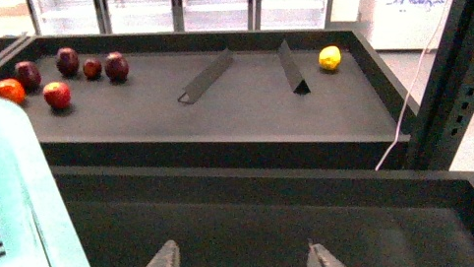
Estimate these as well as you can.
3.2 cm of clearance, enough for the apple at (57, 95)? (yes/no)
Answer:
No.
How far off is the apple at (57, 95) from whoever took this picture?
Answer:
Estimated at 43.0 in.
